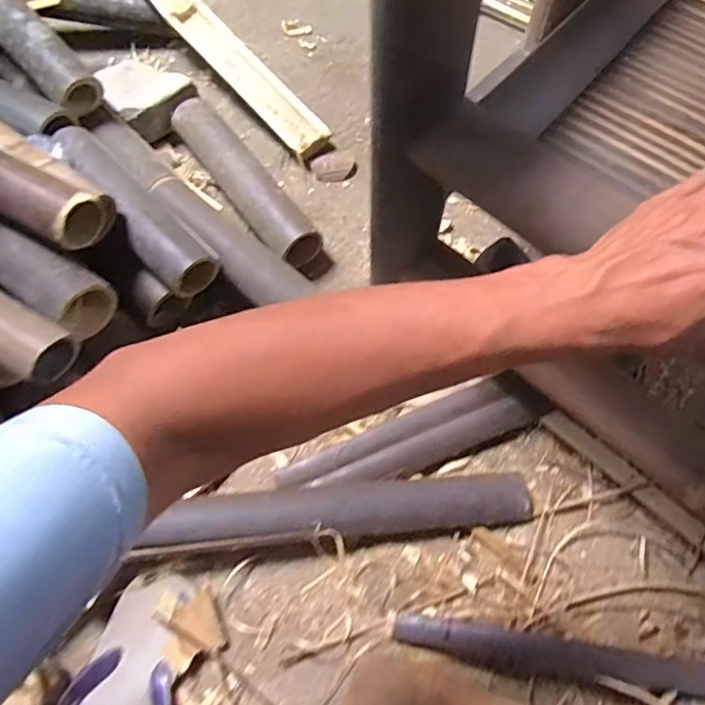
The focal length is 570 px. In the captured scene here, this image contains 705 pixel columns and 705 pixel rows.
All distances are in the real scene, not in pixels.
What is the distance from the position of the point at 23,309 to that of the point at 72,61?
0.418 metres

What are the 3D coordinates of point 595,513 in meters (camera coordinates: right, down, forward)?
(0.263, 0.167, 0.642)

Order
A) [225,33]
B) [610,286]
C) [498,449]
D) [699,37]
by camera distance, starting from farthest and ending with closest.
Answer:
[225,33]
[498,449]
[699,37]
[610,286]

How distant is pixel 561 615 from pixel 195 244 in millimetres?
545

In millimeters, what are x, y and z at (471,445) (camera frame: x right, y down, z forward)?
(135, 99, 665)

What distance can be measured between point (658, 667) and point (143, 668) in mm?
463

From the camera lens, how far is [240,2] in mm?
939

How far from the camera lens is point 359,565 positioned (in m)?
0.634

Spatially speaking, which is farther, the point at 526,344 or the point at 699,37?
the point at 699,37

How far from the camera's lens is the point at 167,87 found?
2.592 ft

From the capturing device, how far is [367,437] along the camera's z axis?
66.1 cm

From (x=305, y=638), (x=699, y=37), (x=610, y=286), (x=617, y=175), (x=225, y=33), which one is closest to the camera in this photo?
(x=610, y=286)

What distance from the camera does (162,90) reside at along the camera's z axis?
789 millimetres

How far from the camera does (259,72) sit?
0.833 meters

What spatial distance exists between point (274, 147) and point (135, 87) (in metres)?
0.213

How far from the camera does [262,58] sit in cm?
88.1

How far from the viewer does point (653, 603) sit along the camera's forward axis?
2.029ft

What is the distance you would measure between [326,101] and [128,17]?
0.355m

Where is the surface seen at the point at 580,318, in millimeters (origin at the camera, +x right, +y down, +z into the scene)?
(119, -20, 295)

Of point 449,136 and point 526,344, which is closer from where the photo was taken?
point 526,344

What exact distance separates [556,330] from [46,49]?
2.470ft

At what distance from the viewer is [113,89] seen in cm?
76.5

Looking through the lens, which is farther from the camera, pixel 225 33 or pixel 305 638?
pixel 225 33
